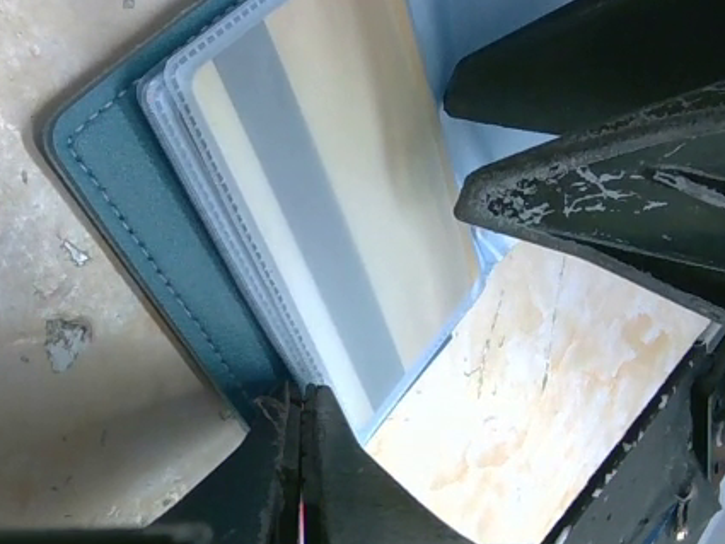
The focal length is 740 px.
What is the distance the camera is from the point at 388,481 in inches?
3.81

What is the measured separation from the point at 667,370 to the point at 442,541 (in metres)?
0.287

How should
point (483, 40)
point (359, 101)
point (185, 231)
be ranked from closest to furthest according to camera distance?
1. point (185, 231)
2. point (359, 101)
3. point (483, 40)

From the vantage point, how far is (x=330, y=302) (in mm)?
148

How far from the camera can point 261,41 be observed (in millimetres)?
127

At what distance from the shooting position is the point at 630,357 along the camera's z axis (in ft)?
0.982

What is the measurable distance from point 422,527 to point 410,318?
0.090 meters

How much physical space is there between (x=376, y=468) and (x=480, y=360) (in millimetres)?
116

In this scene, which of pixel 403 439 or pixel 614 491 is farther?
pixel 614 491

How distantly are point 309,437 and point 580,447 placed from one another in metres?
0.190

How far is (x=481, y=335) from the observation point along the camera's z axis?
0.693ft

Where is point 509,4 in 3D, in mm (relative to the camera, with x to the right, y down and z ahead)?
(35, -65, 186)

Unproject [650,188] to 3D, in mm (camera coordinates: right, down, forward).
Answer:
(53, -15, 141)

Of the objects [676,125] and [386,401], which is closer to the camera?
[676,125]

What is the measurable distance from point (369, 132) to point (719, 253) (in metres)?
0.074

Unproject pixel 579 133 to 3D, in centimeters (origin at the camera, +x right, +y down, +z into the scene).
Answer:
(3.9, -2.5, 13.9)

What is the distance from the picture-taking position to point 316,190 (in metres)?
0.141

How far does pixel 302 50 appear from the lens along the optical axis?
13.5cm

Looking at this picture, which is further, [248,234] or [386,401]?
[386,401]

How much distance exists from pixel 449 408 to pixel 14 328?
0.127 metres

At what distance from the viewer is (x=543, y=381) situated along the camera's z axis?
246 mm

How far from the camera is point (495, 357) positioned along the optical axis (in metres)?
0.219

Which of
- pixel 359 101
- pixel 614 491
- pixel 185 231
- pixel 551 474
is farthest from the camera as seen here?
pixel 614 491
